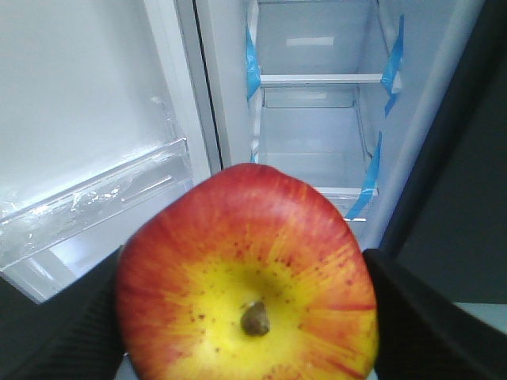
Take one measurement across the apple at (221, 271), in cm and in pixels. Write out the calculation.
Physical size ≈ 6.0 cm
Opposite edges: (117, 271), (367, 271)
Size in pixels = 367 − 117 = 250 px
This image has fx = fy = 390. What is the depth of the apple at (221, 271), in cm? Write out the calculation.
Depth = focal length × physical size ÷ size in pixels = 390 × 6.0 ÷ 250 = 9.4 cm
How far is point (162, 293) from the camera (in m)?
0.088
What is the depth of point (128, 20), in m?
0.426
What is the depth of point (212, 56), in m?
0.555
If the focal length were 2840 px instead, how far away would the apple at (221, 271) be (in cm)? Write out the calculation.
Depth = focal length × physical size ÷ size in pixels = 2840 × 6.0 ÷ 250 = 68.2 cm
